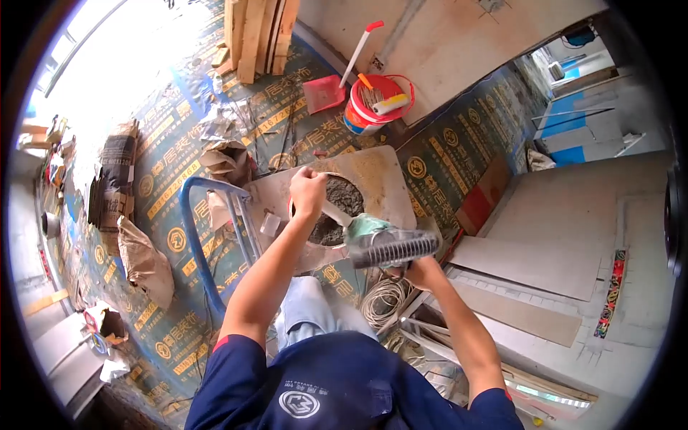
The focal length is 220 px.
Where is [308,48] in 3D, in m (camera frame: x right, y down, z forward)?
(-0.308, -1.353, 1.338)

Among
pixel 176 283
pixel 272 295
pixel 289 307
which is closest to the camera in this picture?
pixel 272 295

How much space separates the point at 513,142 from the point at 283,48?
2.401 m

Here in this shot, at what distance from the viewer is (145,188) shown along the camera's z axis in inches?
40.67

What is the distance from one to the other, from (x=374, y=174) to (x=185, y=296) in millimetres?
1495

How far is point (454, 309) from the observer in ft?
1.255

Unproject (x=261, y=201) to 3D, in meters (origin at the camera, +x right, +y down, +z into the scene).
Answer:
(-0.468, -0.098, 1.148)

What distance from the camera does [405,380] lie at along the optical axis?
29.1cm

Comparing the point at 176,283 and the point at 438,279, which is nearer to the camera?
the point at 438,279

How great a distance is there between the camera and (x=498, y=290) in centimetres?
106.3

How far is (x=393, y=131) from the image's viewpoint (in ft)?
4.644

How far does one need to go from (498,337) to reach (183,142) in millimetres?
2239

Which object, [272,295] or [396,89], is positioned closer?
[272,295]

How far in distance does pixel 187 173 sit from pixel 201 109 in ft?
1.560

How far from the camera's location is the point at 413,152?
4.989ft

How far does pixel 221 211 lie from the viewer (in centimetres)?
117.1

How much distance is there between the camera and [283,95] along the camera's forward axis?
130.6 cm

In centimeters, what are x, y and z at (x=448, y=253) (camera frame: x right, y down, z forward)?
(75.1, 25.1, 150.9)

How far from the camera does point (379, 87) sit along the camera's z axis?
43.48 inches

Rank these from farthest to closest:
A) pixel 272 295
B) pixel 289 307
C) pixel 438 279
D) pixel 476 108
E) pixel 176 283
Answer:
pixel 476 108 > pixel 176 283 > pixel 289 307 > pixel 438 279 > pixel 272 295

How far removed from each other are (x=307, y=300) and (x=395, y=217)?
81.6 cm

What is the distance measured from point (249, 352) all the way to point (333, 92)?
5.097 feet
